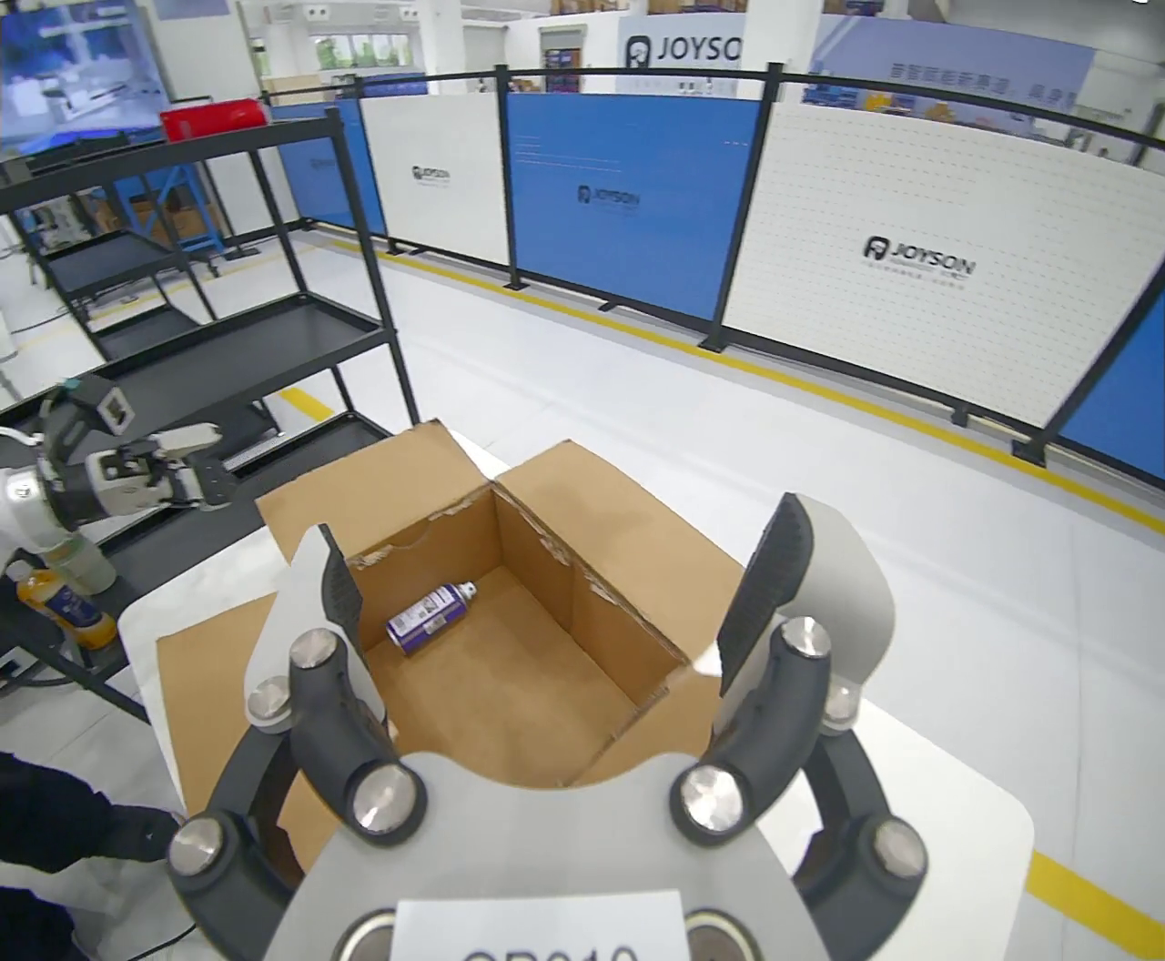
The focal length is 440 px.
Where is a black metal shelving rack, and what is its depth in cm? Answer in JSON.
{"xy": [212, 371], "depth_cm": 75.6}
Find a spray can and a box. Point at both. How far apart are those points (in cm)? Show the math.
Spray can: pixel (439, 609), depth ≈ 53.1 cm
Box: pixel (564, 679), depth ≈ 51.6 cm
Gap across the image ≈ 16.8 cm
Depth gap = 53.1 - 51.6 = 1.5 cm
Distance = √(gap across the image² + depth gap²) = √(16.8² + 1.5²) = 16.9 cm
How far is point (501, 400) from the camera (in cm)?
200.7
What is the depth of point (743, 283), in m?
2.136
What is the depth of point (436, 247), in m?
3.244
